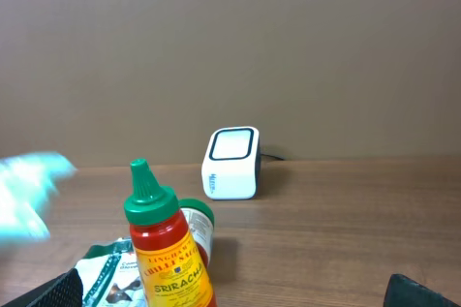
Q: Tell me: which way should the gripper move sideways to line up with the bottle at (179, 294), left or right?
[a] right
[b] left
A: b
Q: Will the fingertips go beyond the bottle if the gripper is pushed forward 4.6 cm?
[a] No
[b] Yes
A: a
